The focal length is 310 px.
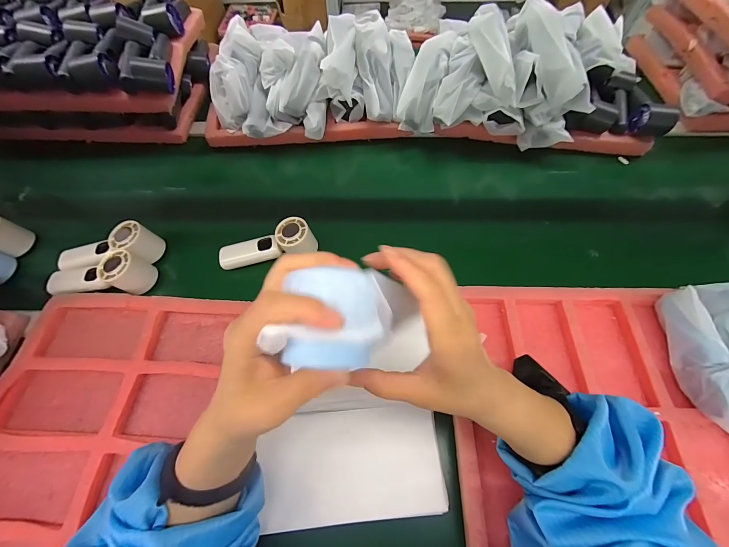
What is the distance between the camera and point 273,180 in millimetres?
798

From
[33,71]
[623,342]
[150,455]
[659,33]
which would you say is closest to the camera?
[150,455]

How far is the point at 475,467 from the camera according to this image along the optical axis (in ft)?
1.136

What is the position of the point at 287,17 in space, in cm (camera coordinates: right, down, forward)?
(-55.7, -184.4, 220.7)

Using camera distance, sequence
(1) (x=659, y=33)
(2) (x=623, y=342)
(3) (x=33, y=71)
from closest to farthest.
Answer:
(2) (x=623, y=342) → (3) (x=33, y=71) → (1) (x=659, y=33)

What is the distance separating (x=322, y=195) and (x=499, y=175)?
45.1 centimetres

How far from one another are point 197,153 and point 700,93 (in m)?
1.059

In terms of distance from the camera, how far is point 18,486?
357mm

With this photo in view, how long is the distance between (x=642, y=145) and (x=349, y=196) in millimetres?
639

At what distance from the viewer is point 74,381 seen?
1.362ft

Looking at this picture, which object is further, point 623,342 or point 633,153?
point 633,153

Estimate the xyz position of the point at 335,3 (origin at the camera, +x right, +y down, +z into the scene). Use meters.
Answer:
(-0.186, -1.717, 1.945)

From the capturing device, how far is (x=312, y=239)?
0.509 metres

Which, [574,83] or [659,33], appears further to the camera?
[659,33]

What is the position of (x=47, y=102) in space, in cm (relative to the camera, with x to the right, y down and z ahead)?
(-62.2, -33.5, 60.0)

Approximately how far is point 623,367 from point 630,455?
198 millimetres

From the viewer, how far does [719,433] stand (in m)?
0.374

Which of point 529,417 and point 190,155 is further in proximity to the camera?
point 190,155

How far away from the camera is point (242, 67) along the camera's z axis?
1.992 ft

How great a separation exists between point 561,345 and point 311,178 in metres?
0.651

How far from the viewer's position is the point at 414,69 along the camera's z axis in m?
0.601

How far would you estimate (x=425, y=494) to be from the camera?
1.268 ft

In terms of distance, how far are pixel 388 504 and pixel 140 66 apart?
794 mm
